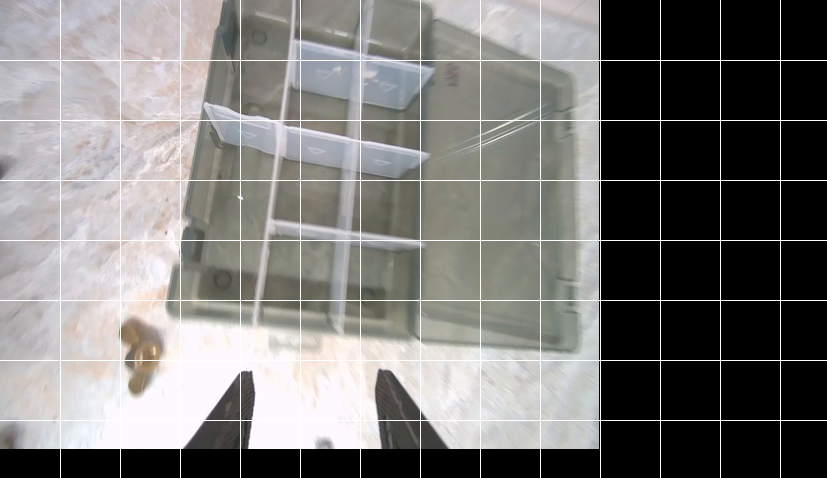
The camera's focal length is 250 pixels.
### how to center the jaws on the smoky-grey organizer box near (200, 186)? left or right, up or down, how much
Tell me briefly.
9.3 cm to the left and 3.0 cm up.

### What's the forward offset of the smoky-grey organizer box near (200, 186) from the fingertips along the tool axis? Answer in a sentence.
That'd be 14.7 cm.

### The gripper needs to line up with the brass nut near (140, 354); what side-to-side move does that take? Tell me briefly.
Something like 14.2 cm to the left.

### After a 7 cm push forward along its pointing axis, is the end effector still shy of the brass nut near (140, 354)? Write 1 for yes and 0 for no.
1

